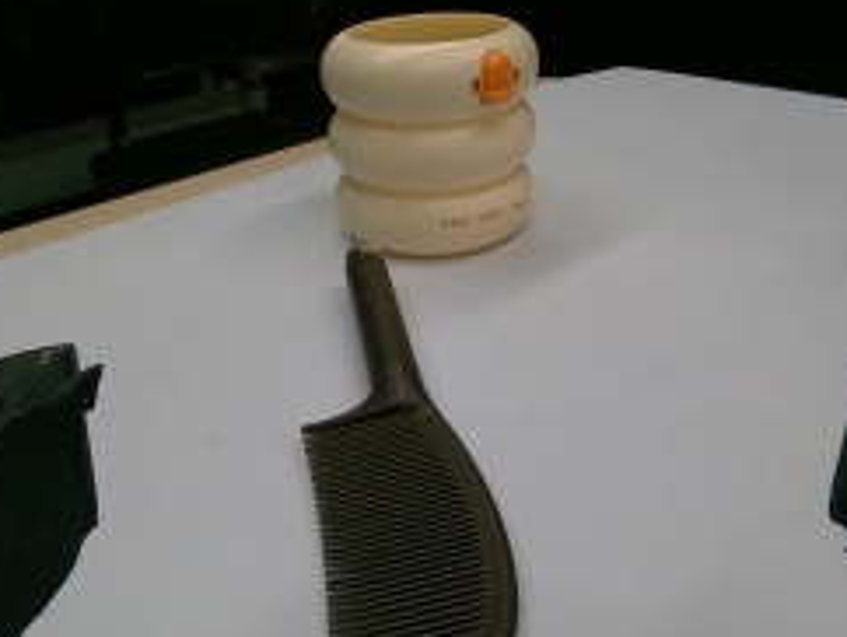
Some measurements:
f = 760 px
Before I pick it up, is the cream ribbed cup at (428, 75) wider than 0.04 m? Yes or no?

yes

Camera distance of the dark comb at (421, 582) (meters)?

0.200

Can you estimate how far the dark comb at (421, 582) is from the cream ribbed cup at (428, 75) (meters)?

0.221

